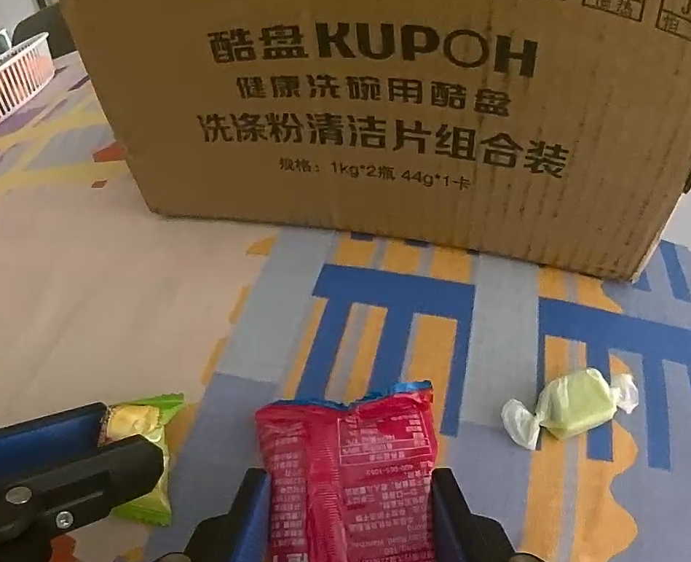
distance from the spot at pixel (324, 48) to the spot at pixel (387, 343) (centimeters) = 10
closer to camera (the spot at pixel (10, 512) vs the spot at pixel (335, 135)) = spot at pixel (10, 512)
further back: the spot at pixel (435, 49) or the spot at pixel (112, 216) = spot at pixel (112, 216)
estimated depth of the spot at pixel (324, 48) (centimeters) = 13
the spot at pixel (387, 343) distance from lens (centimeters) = 16
